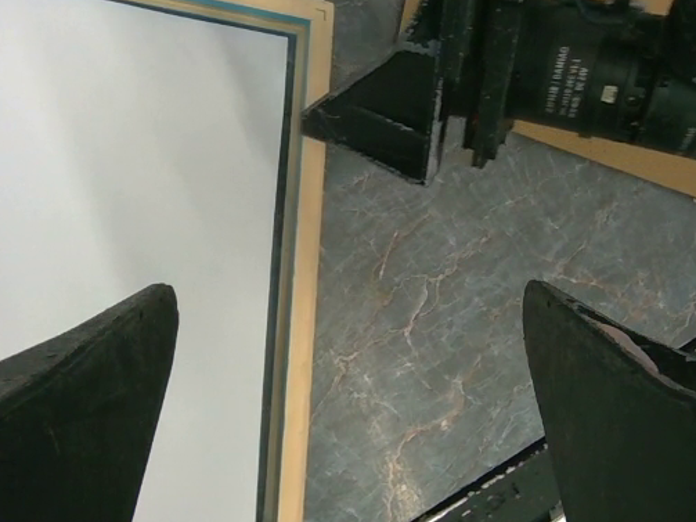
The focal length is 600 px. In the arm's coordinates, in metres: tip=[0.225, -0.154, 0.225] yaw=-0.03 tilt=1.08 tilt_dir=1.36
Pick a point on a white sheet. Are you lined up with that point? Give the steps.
White sheet: pixel (21, 133)
Where the gripper would land if it went straight down: (232, 313)
Gap right in the image ≈ -0.118 m
Gap up in the image ≈ 0.096 m
Image right, in the arm's axes = (cos(yaw), sin(yaw)) = (cos(-0.03), sin(-0.03)) = (1.000, -0.030)
Image up, in the arm's axes = (-sin(yaw), cos(yaw)) = (0.030, 1.000)
Move = gap right × image right + gap up × image up = -0.118 × (1.000, -0.030) + 0.096 × (0.030, 1.000) = (-0.115, 0.100) m
Target = tip + move = (0.225, -0.154) + (-0.115, 0.100) = (0.110, -0.054) m
Distance to move = √((-0.115)² + 0.100²) = 0.152 m
Lined up (within 0.02 m)? 0.152 ≥ 0.02, so no
